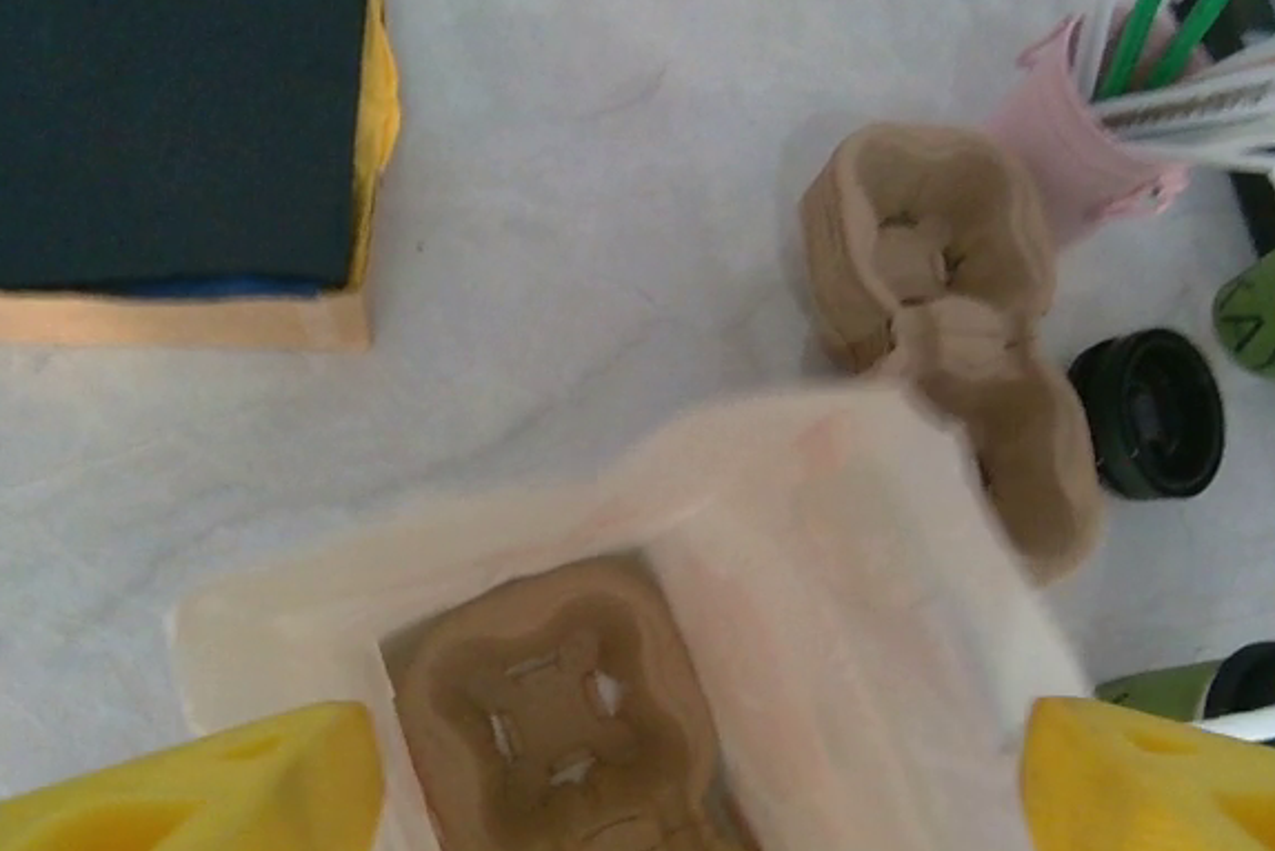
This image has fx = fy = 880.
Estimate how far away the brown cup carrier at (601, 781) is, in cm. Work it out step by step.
Physical span ≈ 10.6 cm
Opposite edges: (439, 837), (716, 742)
Apparent span = √((716 - 439)² + (837 - 742)²) = 293 px
Depth = focal length · physical span / apparent span = 880 · 10.6 / 293 = 31.8 cm
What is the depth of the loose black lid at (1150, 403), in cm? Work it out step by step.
Physical span ≈ 8.9 cm
Opposite edges: (1128, 333), (1180, 498)
Apparent span = √((1180 - 1128)² + (498 - 333)²) = 173 px
Depth = focal length · physical span / apparent span = 880 · 8.9 / 173 = 45.3 cm
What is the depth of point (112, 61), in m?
0.353
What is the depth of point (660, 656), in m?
0.355
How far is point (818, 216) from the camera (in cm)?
40.0
